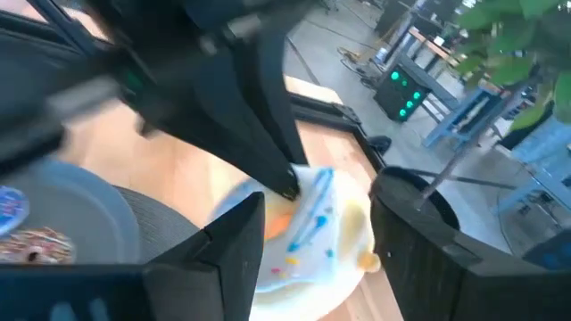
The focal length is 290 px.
**Which lies at the greater depth: the spot at pixel (540, 192) or the spot at pixel (259, 80)?**
The spot at pixel (540, 192) is further away.

**Quick one: depth of the spot at pixel (434, 15)?**
3.72m from the camera.

**Given the spot at pixel (413, 111) and the spot at pixel (242, 71), return the one farther from the camera.**
the spot at pixel (413, 111)

**Could you figure out which of the spot at pixel (180, 99) and the spot at pixel (355, 23) is farther away?**
The spot at pixel (355, 23) sits farther back.

**Say how far the spot at pixel (540, 192) is from the spot at pixel (242, 71).**
That's roughly 4.05m.

